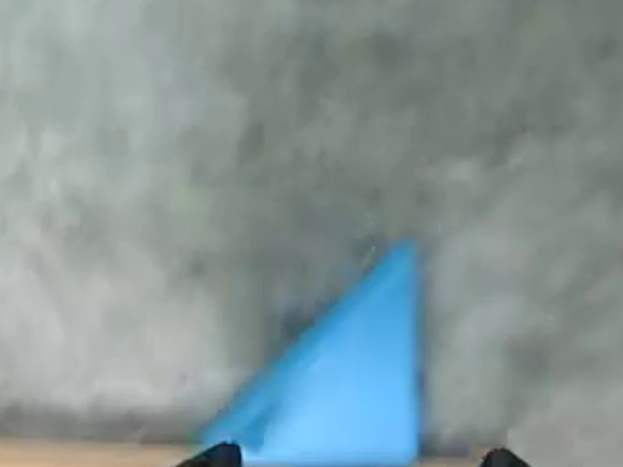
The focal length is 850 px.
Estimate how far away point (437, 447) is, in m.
0.139
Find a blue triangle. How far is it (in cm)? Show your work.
Pixel: (335, 405)
Opposite edges: (303, 336), (417, 458)
Size in the image = sqrt((417 - 303)^2 + (458 - 336)^2) = 167 px
Actual size: about 2.6 cm
Distance from the camera = focal length * actual size / size in the image = 850 * 2.6 / 167 = 13.2 cm
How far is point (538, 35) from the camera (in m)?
0.113
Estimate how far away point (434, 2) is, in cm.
11.2
